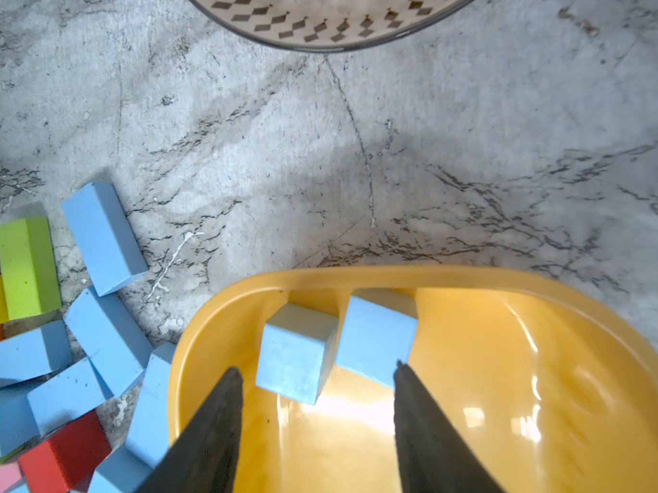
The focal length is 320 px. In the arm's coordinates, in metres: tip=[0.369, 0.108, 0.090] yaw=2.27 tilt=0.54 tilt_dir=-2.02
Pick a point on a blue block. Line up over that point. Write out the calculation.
Blue block: at (104, 238)
Where the gripper would land: (346, 332)
Gap right in the picture ≈ -0.152 m
Gap up in the picture ≈ 0.034 m
Picture right, in the arm's axes = (cos(yaw), sin(yaw)) = (cos(2.27), sin(2.27)) = (-0.644, 0.765)
Picture up, in the arm's axes = (-sin(yaw), cos(yaw)) = (-0.765, -0.644)
Move = gap right · picture right + gap up · picture up = -0.152 · (-0.644, 0.765) + 0.034 · (-0.765, -0.644) = (0.072, -0.138) m
New position = tip + move = (0.369, 0.108) + (0.072, -0.138) = (0.441, -0.030) m
Distance to move = √(0.072² + (-0.138)²) = 0.156 m
Lined up before moving (within 0.02 m)? 0.156 ≥ 0.02, so no
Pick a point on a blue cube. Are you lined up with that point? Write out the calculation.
Blue cube: at (380, 320)
Where the gripper would land: (346, 332)
Gap right in the picture ≈ 0.014 m
Gap up in the picture ≈ 0.006 m
Picture right, in the arm's axes = (cos(yaw), sin(yaw)) = (cos(2.27), sin(2.27)) = (-0.644, 0.765)
Picture up, in the arm's axes = (-sin(yaw), cos(yaw)) = (-0.765, -0.644)
Move = gap right · picture right + gap up · picture up = 0.014 · (-0.644, 0.765) + 0.006 · (-0.765, -0.644) = (-0.014, 0.007) m
New position = tip + move = (0.369, 0.108) + (-0.014, 0.007) = (0.355, 0.115) m
Distance to move = √((-0.014)² + 0.007²) = 0.016 m
Lined up (within 0.02 m)? 0.016 < 0.02, so yes
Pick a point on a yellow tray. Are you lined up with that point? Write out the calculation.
Yellow tray: at (562, 400)
Where the gripper would land: (346, 332)
Gap right in the picture ≈ 0.090 m
Gap up in the picture ≈ -0.025 m
Picture right, in the arm's axes = (cos(yaw), sin(yaw)) = (cos(2.27), sin(2.27)) = (-0.644, 0.765)
Picture up, in the arm's axes = (-sin(yaw), cos(yaw)) = (-0.765, -0.644)
Move = gap right · picture right + gap up · picture up = 0.090 · (-0.644, 0.765) + (-0.025) · (-0.765, -0.644) = (-0.039, 0.085) m
New position = tip + move = (0.369, 0.108) + (-0.039, 0.085) = (0.330, 0.193) m
Distance to move = √((-0.039)² + 0.085²) = 0.094 m
Lined up (within 0.02 m)? 0.094 ≥ 0.02, so no
